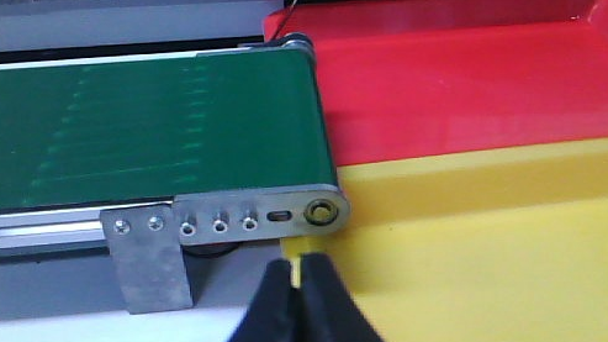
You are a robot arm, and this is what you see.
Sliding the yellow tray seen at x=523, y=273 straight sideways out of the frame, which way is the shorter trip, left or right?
Right.
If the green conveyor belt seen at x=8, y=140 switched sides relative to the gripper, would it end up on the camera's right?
Yes.
